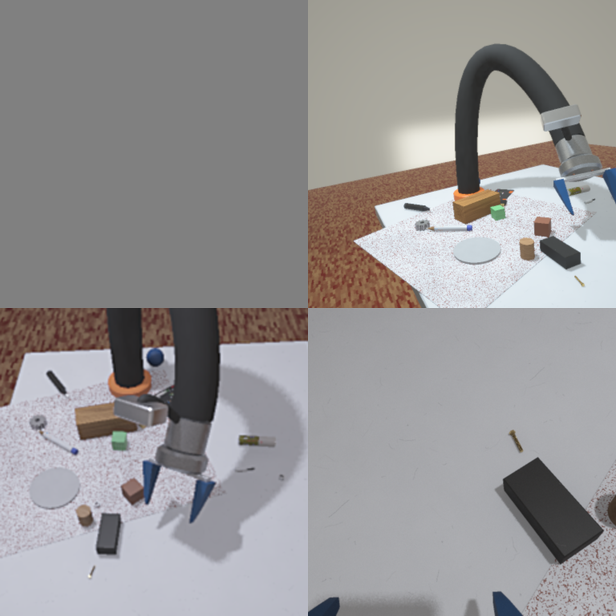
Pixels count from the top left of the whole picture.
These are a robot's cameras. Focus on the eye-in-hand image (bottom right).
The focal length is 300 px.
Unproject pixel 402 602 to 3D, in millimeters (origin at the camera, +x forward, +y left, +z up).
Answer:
(201, 39, -94)

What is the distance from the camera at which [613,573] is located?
0.188 m

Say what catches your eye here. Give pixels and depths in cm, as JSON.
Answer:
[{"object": "bolt", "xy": [516, 440], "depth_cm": 24.3}, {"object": "box", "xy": [551, 510], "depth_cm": 19.2}]

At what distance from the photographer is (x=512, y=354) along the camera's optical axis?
0.296 m

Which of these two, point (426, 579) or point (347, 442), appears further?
point (347, 442)

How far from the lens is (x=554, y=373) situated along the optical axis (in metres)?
0.275

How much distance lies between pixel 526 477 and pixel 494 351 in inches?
6.06

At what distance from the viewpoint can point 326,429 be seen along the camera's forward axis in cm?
28.8

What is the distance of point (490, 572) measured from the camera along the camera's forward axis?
0.660 ft

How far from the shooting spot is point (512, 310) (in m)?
0.327

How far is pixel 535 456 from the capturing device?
237mm

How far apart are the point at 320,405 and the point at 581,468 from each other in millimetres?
253

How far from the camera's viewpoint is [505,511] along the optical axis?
22.0cm

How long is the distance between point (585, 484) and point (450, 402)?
0.136 metres

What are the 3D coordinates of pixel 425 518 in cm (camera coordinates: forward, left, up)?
(22.7, 2.7, -4.2)

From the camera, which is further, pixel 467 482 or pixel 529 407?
pixel 529 407

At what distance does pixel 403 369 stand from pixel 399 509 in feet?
0.502

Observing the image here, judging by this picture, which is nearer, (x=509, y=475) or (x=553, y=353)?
(x=509, y=475)
